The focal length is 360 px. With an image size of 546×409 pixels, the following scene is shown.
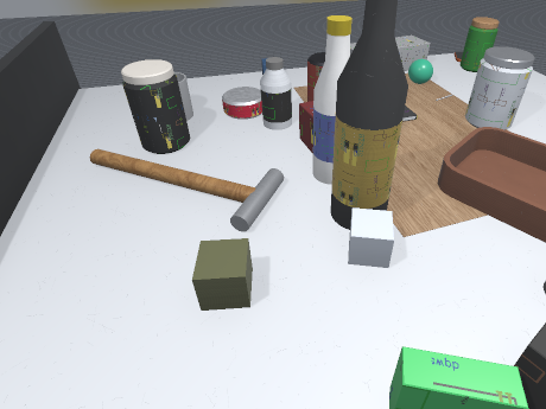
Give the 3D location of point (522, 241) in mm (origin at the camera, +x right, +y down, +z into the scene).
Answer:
(316, 47, 433)

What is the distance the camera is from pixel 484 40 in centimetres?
79.7

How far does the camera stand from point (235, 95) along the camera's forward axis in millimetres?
718

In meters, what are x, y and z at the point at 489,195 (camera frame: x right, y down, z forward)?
(0.288, -0.013, 0.455)

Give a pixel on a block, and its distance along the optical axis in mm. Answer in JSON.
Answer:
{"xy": [223, 274], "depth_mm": 367}

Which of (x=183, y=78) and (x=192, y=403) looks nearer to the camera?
(x=192, y=403)

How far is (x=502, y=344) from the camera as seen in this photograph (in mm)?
341

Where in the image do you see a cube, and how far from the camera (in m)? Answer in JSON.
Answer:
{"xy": [370, 237], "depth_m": 0.393}

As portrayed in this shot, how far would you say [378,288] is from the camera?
400mm

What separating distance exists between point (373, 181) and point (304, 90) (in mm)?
460

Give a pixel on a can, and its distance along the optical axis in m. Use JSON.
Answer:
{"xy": [242, 102], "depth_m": 0.692}

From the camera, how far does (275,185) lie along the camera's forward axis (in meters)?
0.521

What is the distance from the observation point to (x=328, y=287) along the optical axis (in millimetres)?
407

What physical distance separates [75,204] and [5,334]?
0.194 m

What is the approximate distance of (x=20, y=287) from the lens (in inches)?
17.35

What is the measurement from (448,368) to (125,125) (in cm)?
66.8

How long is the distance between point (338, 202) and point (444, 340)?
0.191 meters

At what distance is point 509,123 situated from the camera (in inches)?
24.44
